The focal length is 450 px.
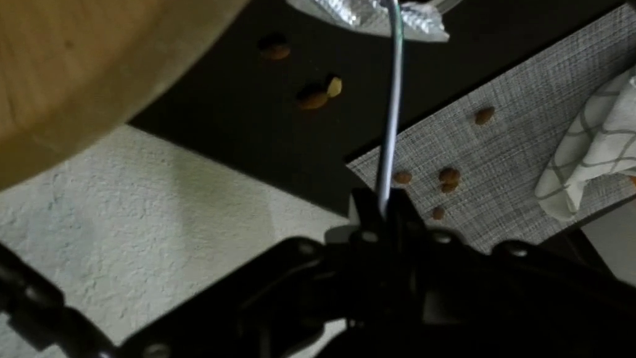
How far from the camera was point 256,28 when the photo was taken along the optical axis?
0.27 meters

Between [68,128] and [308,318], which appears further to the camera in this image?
[308,318]

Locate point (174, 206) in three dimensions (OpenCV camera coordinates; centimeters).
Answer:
(-9.3, 1.8, 28.8)

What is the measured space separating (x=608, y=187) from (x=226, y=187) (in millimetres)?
439

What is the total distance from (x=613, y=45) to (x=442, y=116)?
0.13m

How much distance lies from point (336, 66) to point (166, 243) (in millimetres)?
157

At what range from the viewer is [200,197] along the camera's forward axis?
1.022 ft

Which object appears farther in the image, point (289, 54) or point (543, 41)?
point (543, 41)

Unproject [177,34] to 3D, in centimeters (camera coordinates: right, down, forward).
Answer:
(-2.8, -2.8, 8.7)

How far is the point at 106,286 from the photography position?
22.1 centimetres

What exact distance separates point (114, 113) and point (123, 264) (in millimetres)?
161

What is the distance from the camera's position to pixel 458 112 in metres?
0.36

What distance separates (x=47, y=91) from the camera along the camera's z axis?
0.10m

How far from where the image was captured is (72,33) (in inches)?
3.68

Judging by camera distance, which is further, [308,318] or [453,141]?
[453,141]

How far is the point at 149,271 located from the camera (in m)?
0.25

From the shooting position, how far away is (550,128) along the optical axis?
1.350 ft

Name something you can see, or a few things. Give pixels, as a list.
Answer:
- slim silvery metal spoon (392, 99)
